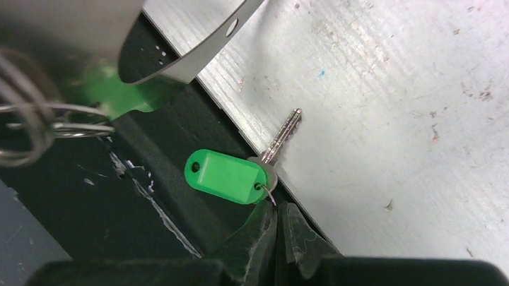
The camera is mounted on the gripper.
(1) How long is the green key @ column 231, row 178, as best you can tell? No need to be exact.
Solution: Roughly 4 cm
